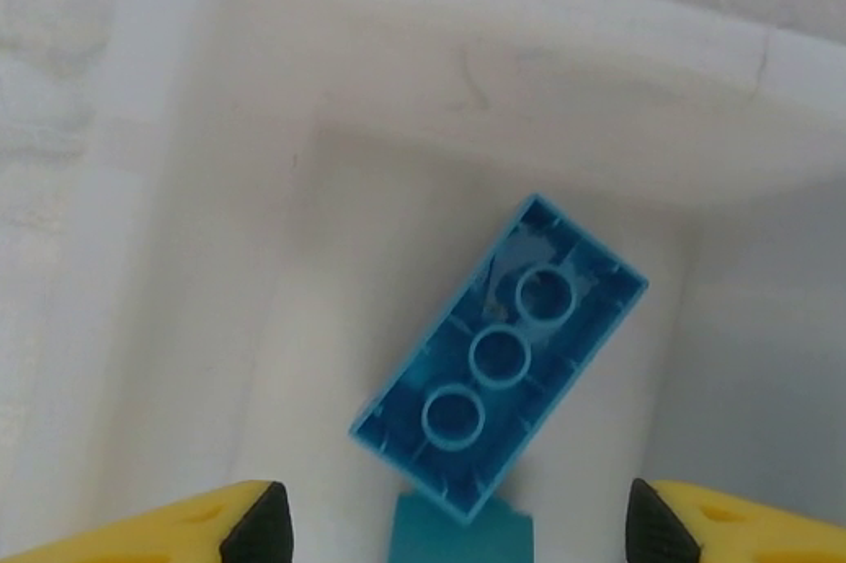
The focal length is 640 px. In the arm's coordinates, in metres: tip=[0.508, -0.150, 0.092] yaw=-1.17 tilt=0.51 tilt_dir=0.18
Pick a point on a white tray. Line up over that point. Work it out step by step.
White tray: pixel (350, 43)
Going straight down, the gripper lands at: (436, 453)
Offset right in the image ≈ -0.016 m
Offset up in the image ≈ 0.068 m
Image right, in the arm's axes = (cos(yaw), sin(yaw)) = (cos(-1.17), sin(-1.17)) = (0.390, -0.921)
Image up, in the arm's axes = (-sin(yaw), cos(yaw)) = (0.921, 0.390)
Move = offset right × image right + offset up × image up = -0.016 × (0.390, -0.921) + 0.068 × (0.921, 0.390) = (0.056, 0.041) m
Goal = tip + move = (0.508, -0.150) + (0.056, 0.041) = (0.564, -0.109) m
Distance to move = √(0.056² + 0.041²) = 0.069 m
Lined up before the move (within 0.02 m)? 0.069 ≥ 0.02, so no
